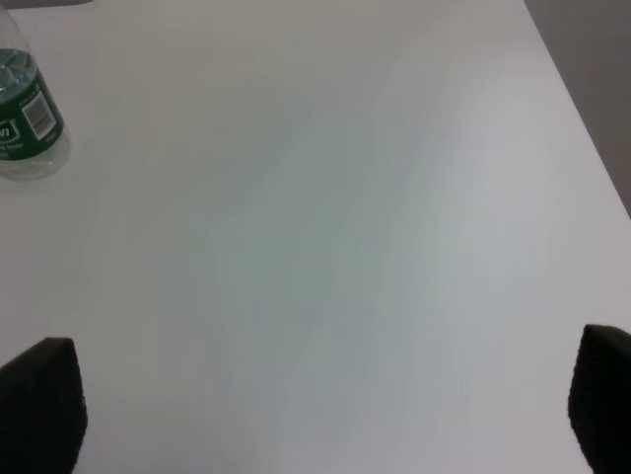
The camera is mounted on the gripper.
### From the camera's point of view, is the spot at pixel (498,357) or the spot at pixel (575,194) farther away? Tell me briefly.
The more distant is the spot at pixel (575,194).

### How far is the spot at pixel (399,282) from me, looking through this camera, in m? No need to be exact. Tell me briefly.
It's 0.40m away.

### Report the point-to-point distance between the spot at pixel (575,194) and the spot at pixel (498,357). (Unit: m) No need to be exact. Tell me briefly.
Estimated: 0.16m.

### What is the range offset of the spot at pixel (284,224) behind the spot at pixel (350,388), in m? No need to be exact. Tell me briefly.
Looks like 0.07m.

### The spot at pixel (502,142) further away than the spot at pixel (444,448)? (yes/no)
yes

